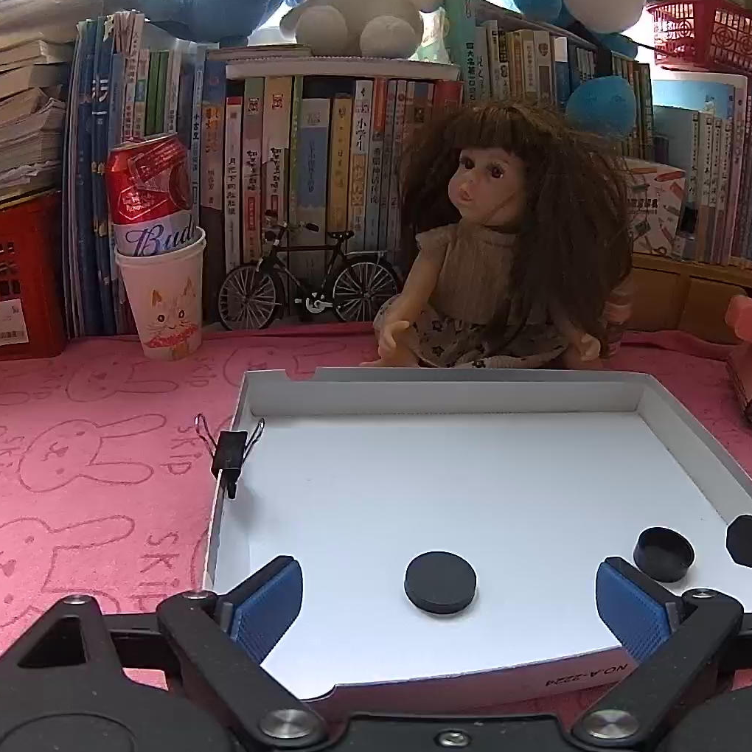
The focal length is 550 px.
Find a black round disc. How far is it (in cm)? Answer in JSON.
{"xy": [438, 584], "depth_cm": 24.9}
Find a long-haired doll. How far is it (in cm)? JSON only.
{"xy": [515, 204], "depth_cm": 38.5}
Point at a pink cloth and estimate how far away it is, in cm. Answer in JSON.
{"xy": [40, 481], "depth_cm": 27.1}
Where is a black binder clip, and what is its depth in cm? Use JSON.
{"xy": [228, 450], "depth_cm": 26.7}
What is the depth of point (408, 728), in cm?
6.0
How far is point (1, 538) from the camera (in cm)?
22.7
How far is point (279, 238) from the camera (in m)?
0.458
